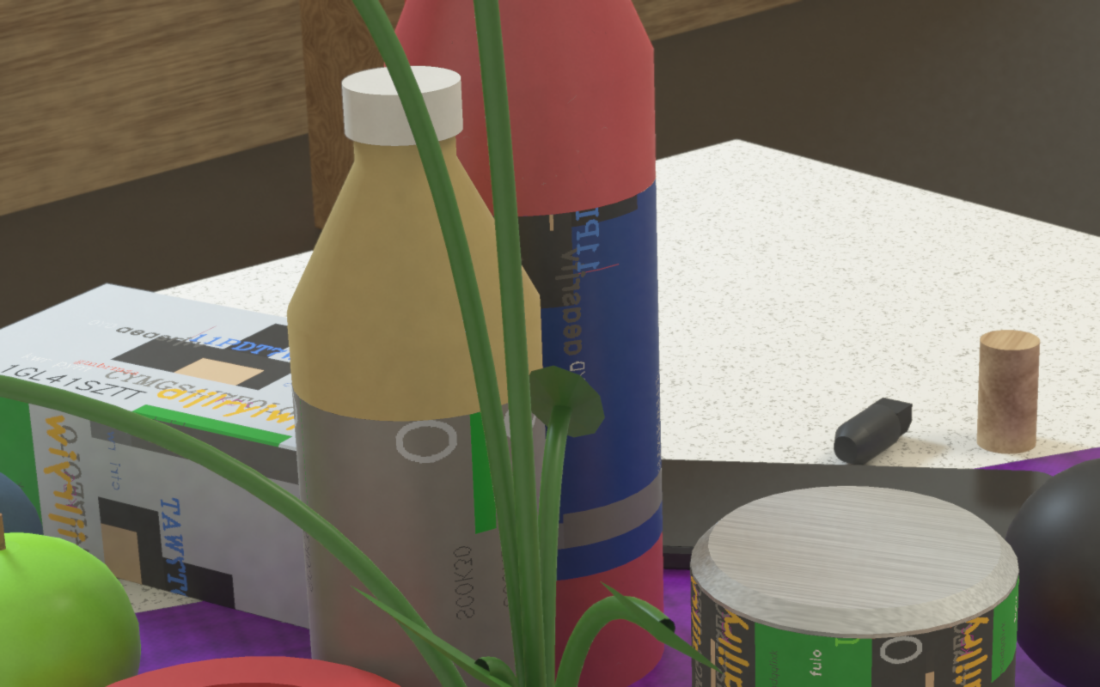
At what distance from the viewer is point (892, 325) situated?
39.74 inches

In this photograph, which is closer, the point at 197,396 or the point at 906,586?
the point at 906,586

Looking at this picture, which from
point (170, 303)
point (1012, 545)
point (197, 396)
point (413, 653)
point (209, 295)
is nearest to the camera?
point (413, 653)

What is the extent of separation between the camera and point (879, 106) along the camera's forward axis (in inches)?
162.46

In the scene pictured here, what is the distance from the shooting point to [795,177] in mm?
1219

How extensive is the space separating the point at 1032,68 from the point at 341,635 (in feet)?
12.642

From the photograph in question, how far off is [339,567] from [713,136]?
3382 millimetres

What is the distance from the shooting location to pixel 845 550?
549 millimetres

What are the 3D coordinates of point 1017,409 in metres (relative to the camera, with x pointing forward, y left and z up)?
(0.872, -0.168, -0.024)

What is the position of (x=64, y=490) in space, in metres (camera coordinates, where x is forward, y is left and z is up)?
(0.803, 0.160, -0.049)

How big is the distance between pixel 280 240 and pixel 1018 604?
2.894m

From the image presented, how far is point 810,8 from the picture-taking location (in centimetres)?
486.1

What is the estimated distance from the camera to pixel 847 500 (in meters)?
0.575

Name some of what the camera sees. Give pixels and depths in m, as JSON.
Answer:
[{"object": "plug", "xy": [872, 431], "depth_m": 0.867}, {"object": "cylinder", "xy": [1008, 392], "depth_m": 0.870}]

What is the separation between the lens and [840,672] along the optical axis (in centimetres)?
52.2

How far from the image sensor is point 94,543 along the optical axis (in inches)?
31.62

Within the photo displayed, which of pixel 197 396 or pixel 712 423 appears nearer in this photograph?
pixel 197 396

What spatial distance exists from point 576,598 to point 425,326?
0.431 feet
